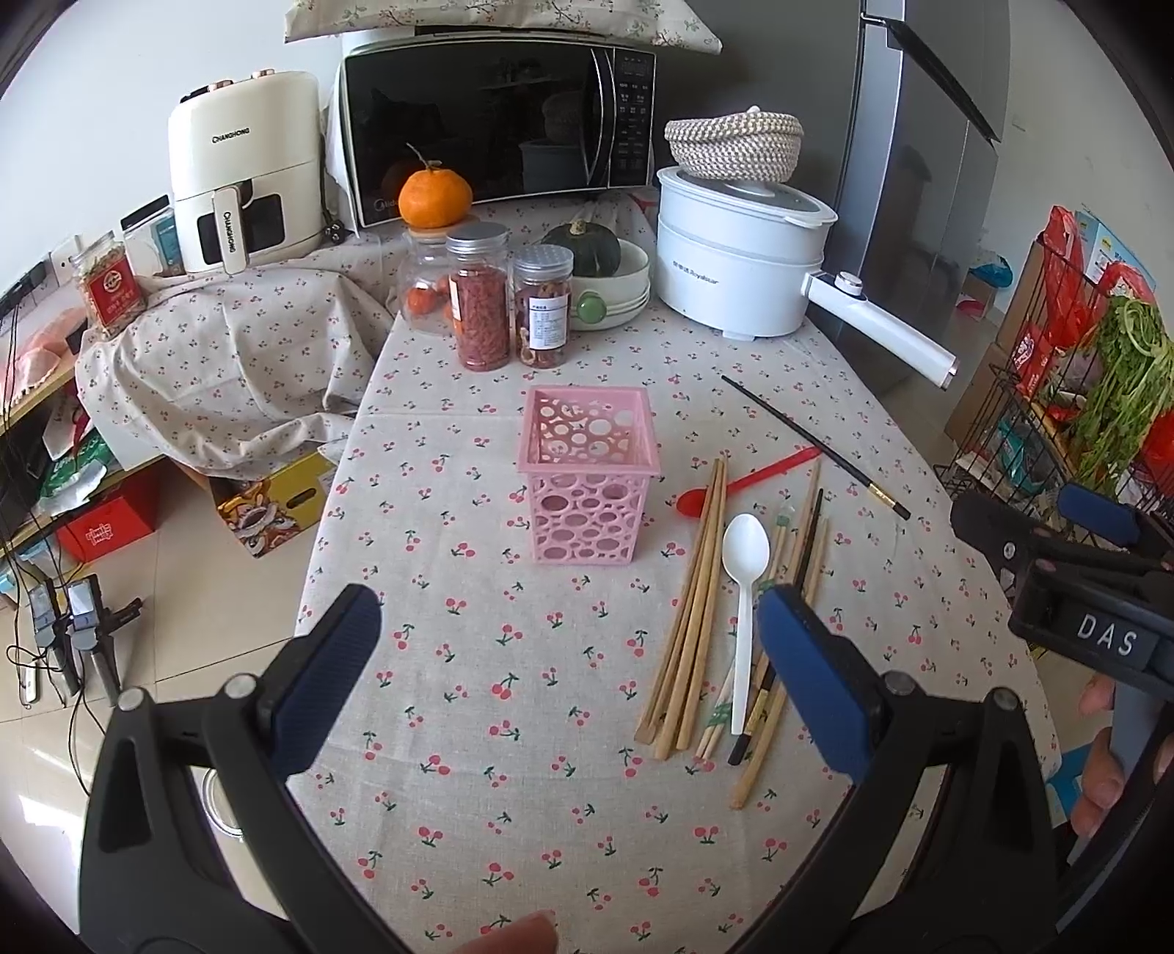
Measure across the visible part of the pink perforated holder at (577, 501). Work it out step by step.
Real size ≈ 11.8 cm
Edge pixels: (589, 387), (589, 563)
Apparent size = 563 − 387 = 176 px
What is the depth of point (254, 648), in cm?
52.4
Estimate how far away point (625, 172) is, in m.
0.593
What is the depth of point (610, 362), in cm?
47.7
